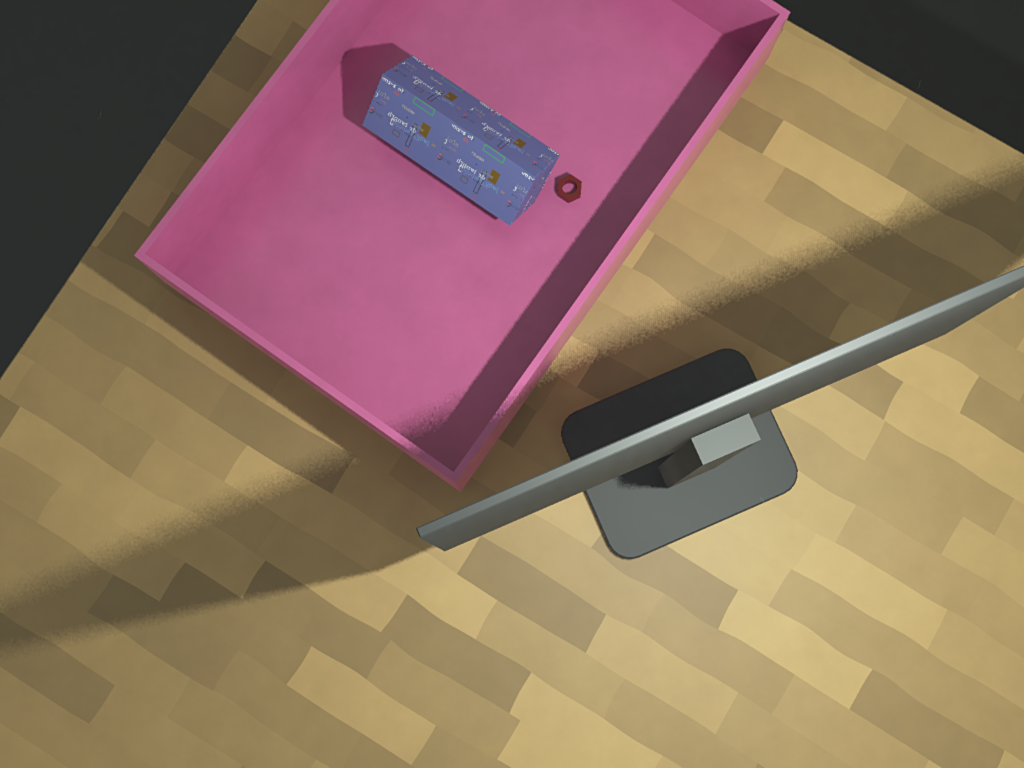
How far is the nut near (x=572, y=181) from where the picture was taken?
A: 146 centimeters B: 476 centimeters C: 321 centimeters D: 216 centimeters
Answer: A
I want to know how far the point at (x=239, y=262) is from the camera.
A: 145 centimeters B: 249 centimeters
Answer: A
Say the depth of the point at (x=316, y=315).
A: 23 centimeters B: 79 centimeters C: 145 centimeters D: 43 centimeters
Answer: C
How far away does the point at (x=587, y=195) sit from the point where this was shot?
A: 147 centimeters B: 90 centimeters
Answer: A
Compared with the box near (x=459, y=139), is the monitor near (x=697, y=438) farther from the camera?
A: Yes B: No
Answer: B
i need the depth for the point at (x=842, y=321)
A: 68 centimeters B: 145 centimeters C: 309 centimeters D: 32 centimeters
Answer: B
How much is the distance from the nut near (x=572, y=181) to the monitor near (x=697, y=438)?
A: 116 centimeters B: 26 centimeters C: 70 centimeters D: 43 centimeters
Answer: D
